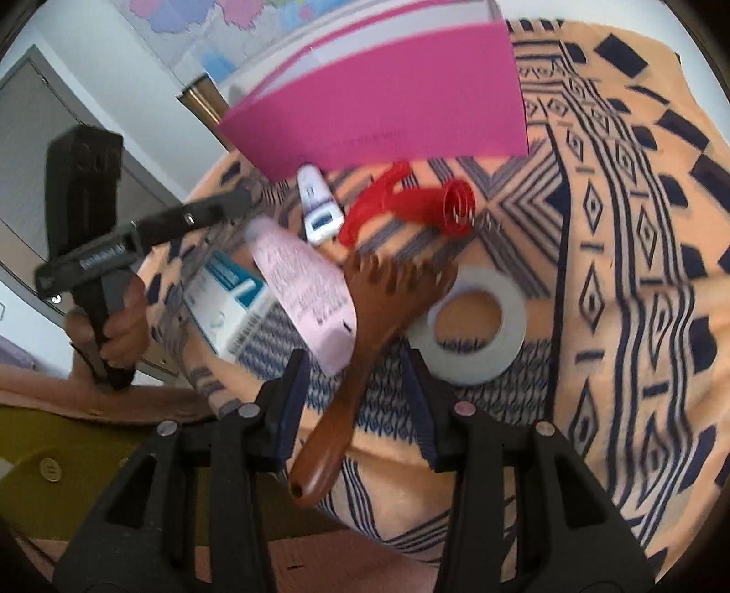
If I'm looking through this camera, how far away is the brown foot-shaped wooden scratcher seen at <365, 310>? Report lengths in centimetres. 14.4 centimetres
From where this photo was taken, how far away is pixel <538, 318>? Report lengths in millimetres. 113 millimetres
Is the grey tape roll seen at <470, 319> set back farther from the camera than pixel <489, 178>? No
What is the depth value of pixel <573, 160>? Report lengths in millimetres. 140 millimetres
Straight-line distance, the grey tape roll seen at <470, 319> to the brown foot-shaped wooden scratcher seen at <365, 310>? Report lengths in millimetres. 54 millimetres
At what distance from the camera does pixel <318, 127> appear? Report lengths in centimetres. 21.6 centimetres
